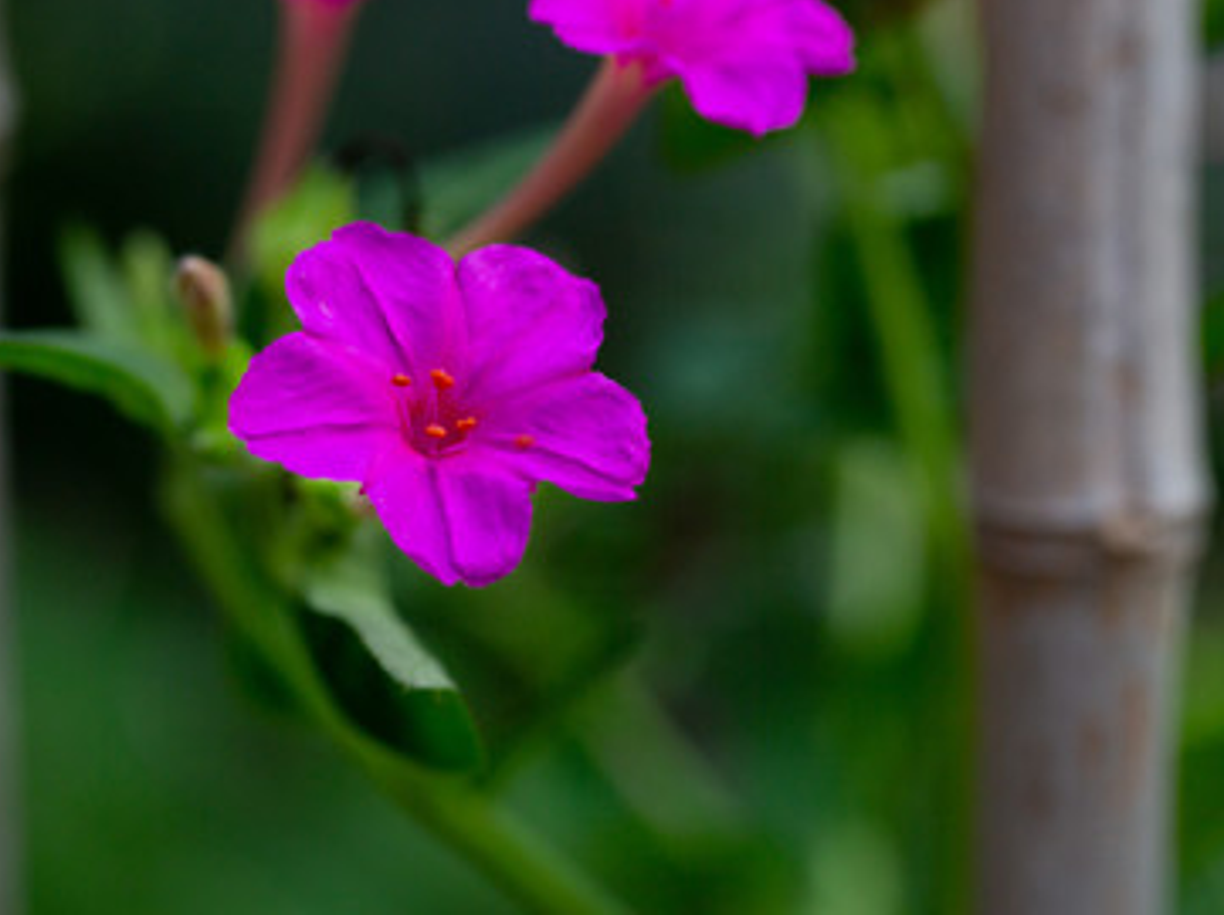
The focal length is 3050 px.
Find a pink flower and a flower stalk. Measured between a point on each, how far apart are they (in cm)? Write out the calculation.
Pink flower: at (442, 394), depth ≈ 18.6 cm
Flower stalk: at (293, 99), depth ≈ 22.8 cm
Offset in the image plane ≈ 2.4 cm
Depth offset = 22.8 - 18.6 = 4.2 cm
Distance = sqrt(offset in the image plane^2 + depth offset^2) = sqrt(2.4^2 + 4.2^2) = 4.8 cm
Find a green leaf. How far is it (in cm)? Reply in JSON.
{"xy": [76, 367], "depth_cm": 18.8}
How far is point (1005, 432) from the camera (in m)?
0.205
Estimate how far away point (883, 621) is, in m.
0.277
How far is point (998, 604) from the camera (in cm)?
21.1
